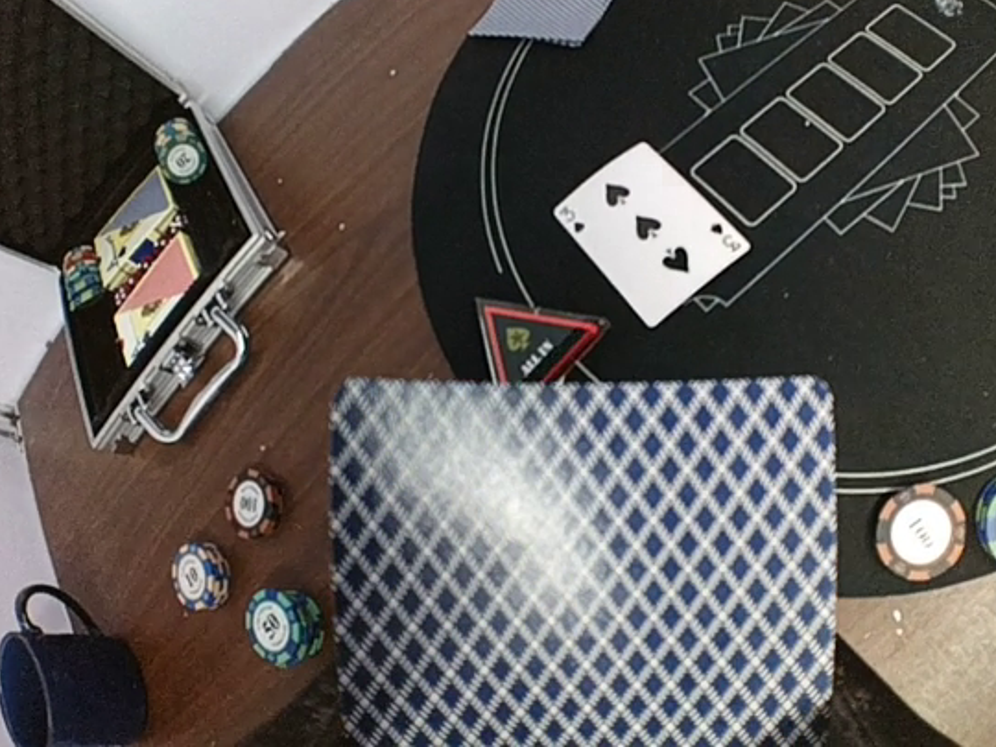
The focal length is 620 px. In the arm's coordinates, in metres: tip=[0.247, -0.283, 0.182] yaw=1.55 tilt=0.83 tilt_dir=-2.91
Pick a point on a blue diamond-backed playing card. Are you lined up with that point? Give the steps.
Blue diamond-backed playing card: pixel (576, 563)
Where the gripper would land, going straight down: (596, 644)
Gap right in the picture ≈ 0.007 m, ignoring height (the point only appears left of the landing spot because of the viewpoint)
Gap up in the picture ≈ 0.014 m
Picture right, in the arm's axes = (cos(yaw), sin(yaw)) = (cos(1.55), sin(1.55)) = (0.021, 1.000)
Picture up, in the arm's axes = (-sin(yaw), cos(yaw)) = (-1.000, 0.021)
Move = gap right × picture right + gap up × picture up = 0.007 × (0.021, 1.000) + 0.014 × (-1.000, 0.021) = (-0.014, 0.007) m
Goal = tip + move = (0.247, -0.283) + (-0.014, 0.007) = (0.233, -0.276) m
Length of the move = √((-0.014)² + 0.007²) = 0.016 m
Lined up (within 0.02 m)? 0.016 < 0.02, so yes
